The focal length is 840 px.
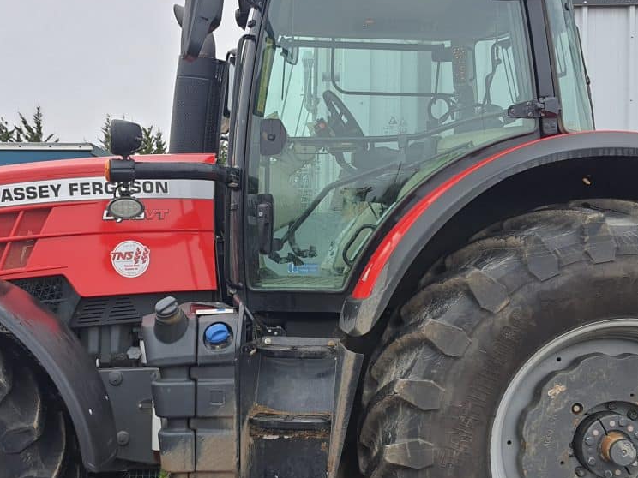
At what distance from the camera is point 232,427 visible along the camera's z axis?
2955mm

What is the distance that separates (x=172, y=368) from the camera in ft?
9.88

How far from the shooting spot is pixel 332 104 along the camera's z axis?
3.23m

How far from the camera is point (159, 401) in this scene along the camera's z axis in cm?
295

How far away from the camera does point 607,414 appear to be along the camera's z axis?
2883 millimetres

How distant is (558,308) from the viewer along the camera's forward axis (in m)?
2.79

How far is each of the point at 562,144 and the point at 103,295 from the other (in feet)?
5.96

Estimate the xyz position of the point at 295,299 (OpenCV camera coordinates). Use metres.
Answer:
(-0.09, 0.23, 3.20)

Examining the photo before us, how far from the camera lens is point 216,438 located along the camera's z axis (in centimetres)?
294

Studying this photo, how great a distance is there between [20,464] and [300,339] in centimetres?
107

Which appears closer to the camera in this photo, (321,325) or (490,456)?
(490,456)

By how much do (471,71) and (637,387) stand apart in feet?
4.29

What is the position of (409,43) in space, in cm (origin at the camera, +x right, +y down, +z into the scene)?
(34, -75, 328)

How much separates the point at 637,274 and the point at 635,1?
3708mm

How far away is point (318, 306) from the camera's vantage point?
10.5ft

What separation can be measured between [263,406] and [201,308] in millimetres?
452

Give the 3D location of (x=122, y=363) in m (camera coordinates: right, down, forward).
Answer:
(-0.78, 0.49, 3.27)

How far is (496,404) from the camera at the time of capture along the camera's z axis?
2.79 meters

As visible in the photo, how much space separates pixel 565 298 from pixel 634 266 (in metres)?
0.24

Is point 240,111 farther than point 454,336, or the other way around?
point 240,111
